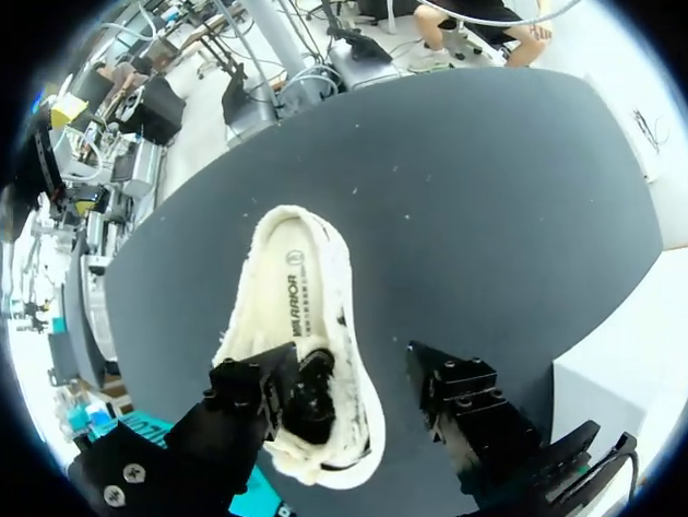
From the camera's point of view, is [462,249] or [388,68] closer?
[462,249]

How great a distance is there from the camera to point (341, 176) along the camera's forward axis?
0.213 m

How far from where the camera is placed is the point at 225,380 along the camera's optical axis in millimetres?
71

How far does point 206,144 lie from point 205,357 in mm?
1596

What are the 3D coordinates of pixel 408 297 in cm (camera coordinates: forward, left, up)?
(18.8, -5.5, -3.3)

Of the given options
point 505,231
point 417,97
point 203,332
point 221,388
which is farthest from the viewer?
point 203,332

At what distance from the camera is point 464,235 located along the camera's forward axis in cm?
18.2

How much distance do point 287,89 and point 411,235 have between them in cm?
87.0

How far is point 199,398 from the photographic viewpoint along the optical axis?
23.1 centimetres

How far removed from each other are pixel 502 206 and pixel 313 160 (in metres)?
0.192

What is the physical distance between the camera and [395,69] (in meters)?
0.676

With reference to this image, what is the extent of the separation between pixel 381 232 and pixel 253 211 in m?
0.136

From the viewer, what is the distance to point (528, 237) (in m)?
0.167

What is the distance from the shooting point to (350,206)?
0.208 m

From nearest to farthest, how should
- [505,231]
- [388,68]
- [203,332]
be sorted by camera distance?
[505,231] < [203,332] < [388,68]

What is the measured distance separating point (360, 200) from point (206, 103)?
209.2 centimetres

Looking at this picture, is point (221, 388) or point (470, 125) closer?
point (221, 388)

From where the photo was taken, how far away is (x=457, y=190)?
0.187 meters

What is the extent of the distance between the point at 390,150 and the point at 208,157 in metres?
1.517

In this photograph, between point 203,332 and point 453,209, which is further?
point 203,332

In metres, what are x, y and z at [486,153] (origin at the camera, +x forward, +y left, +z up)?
(0.183, -0.142, 0.107)

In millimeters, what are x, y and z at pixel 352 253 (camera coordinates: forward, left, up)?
(203, -7, 5)

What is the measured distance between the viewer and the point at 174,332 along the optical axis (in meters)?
0.249
